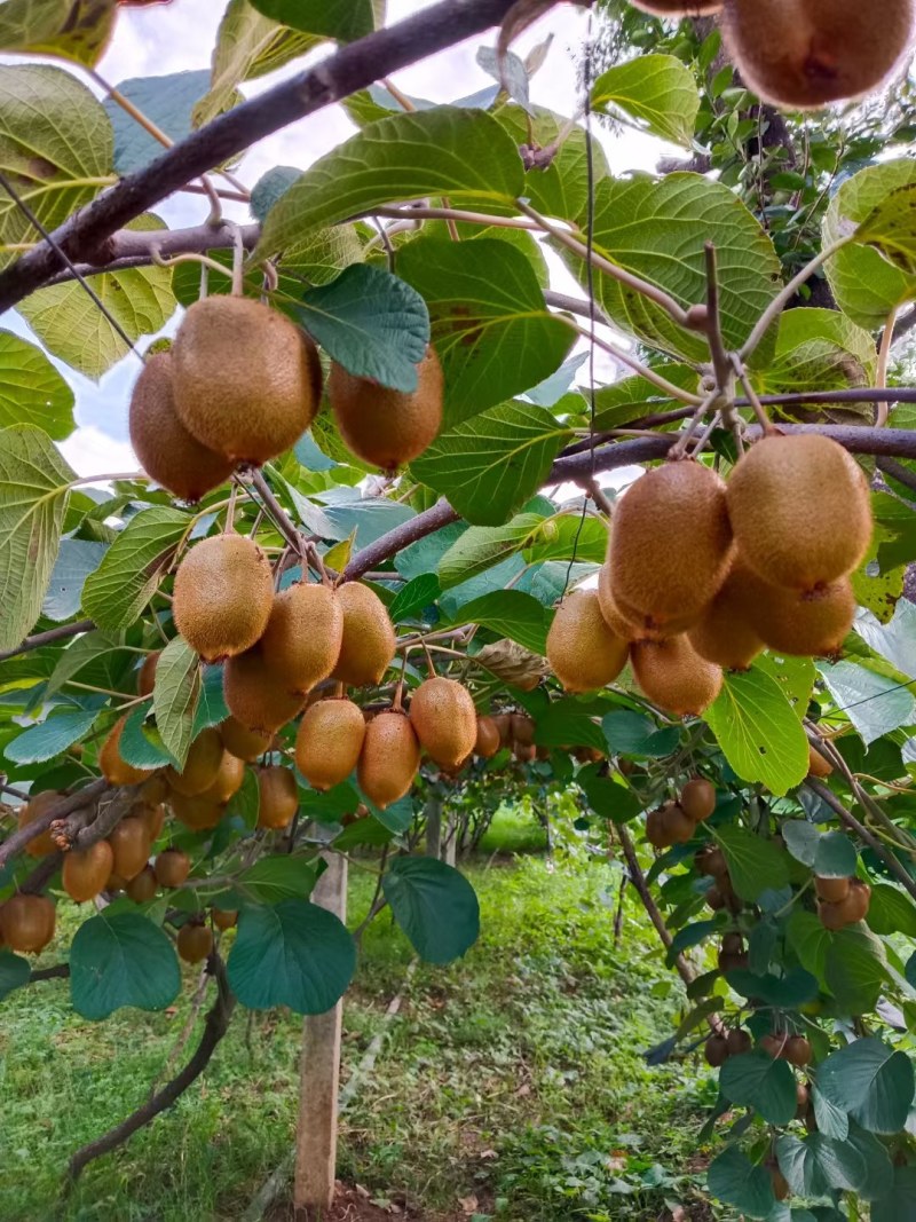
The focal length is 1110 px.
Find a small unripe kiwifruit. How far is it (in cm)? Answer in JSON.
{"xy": [244, 378], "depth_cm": 42.0}
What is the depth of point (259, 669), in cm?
59.6
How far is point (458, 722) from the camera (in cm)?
77.1
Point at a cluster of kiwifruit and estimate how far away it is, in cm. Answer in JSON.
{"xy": [719, 573], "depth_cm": 45.9}
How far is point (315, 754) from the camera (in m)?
0.727
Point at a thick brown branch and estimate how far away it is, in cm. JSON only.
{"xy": [170, 1088], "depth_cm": 179.3}
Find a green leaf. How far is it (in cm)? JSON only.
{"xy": [400, 172], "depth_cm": 42.1}
